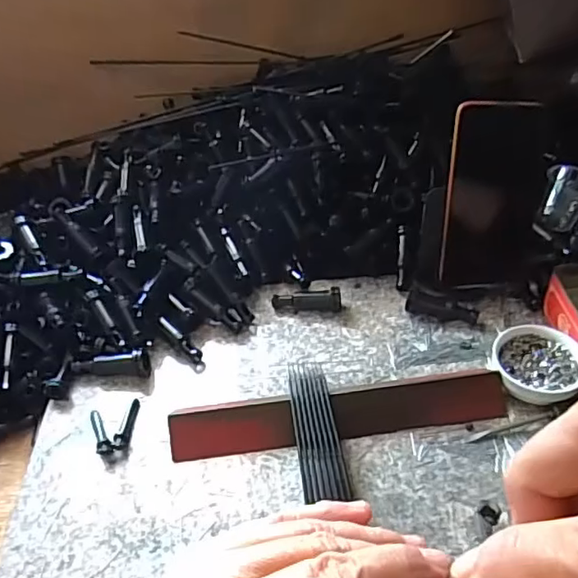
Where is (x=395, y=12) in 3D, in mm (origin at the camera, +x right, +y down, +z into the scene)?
(130, -338, 712)

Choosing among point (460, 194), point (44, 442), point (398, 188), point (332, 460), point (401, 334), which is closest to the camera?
point (332, 460)

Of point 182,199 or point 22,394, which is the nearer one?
point 22,394

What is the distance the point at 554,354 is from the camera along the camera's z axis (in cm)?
47.5

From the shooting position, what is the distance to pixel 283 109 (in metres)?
0.644

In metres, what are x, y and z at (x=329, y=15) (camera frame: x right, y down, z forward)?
(0.049, -0.330, 0.704)

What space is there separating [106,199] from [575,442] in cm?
54.4

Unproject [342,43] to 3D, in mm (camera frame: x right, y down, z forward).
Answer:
(67, -305, 725)

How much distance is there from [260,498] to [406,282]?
0.265 m

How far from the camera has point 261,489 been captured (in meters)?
0.418

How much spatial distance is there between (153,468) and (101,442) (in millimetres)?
46

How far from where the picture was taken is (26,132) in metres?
0.881

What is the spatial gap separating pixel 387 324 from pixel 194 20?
1.341ft

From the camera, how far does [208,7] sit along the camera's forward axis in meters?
0.659

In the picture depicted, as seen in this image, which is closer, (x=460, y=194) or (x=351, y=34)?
(x=351, y=34)

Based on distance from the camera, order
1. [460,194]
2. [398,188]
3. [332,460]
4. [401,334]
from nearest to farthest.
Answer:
[332,460]
[401,334]
[398,188]
[460,194]

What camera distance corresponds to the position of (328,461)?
0.410 metres

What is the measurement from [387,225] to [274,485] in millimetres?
297

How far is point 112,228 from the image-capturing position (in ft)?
1.966

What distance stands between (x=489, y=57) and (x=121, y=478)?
607 mm

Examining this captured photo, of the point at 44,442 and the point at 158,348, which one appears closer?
the point at 44,442

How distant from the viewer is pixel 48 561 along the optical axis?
0.394 metres

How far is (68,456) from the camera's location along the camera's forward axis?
0.458 meters
